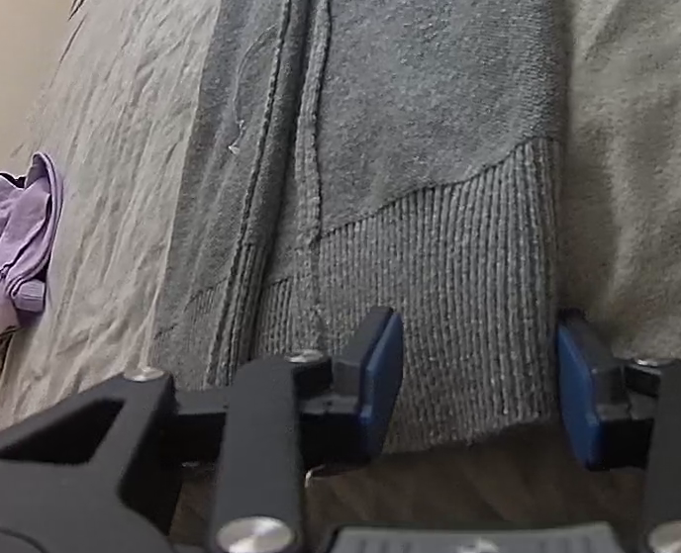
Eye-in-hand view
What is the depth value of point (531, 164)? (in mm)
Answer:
Looks like 165 mm.
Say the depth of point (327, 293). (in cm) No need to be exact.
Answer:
About 21 cm from the camera.
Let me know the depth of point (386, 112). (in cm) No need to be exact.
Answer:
It's about 22 cm away.
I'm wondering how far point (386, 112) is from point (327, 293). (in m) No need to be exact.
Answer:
Straight line: 0.06 m.
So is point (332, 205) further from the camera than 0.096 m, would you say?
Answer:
yes
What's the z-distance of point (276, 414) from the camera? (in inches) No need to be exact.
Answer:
Its depth is about 3 in.
